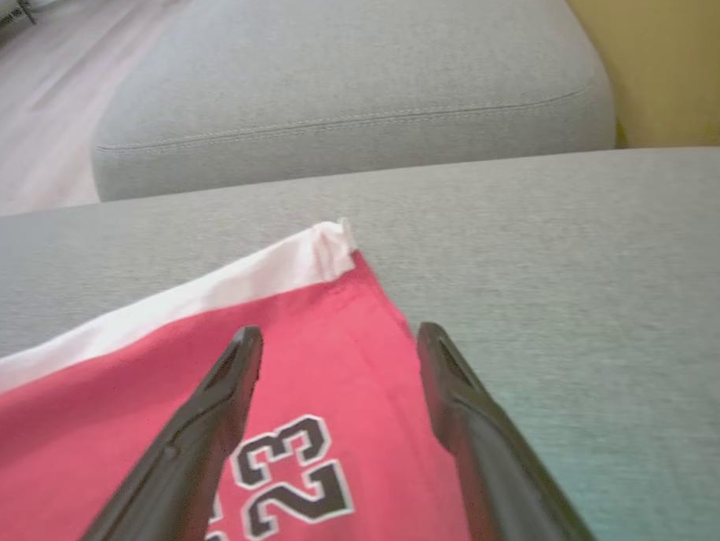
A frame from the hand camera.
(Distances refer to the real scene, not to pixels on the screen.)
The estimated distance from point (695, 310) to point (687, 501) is 3 inches.
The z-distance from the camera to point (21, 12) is 93 inches.
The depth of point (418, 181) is 10 inches.
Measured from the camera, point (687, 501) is 4 inches away.
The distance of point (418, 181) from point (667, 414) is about 7 inches.
